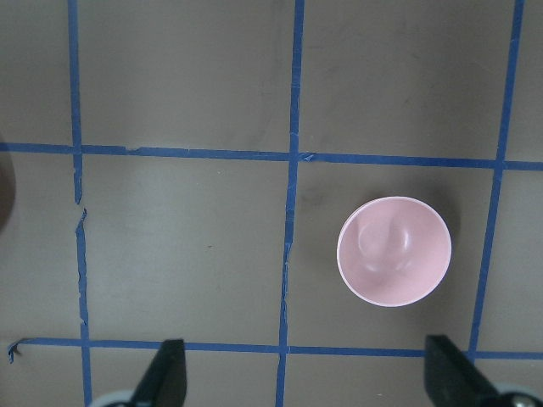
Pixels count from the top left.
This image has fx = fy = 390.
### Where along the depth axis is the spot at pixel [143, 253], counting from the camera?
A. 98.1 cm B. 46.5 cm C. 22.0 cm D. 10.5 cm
B.

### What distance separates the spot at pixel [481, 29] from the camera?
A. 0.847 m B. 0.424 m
B.

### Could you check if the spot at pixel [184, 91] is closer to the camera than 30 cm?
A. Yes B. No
B.

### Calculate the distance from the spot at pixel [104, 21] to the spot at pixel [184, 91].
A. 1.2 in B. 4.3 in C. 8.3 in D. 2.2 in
B.

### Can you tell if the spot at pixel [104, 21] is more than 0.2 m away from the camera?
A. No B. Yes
B.

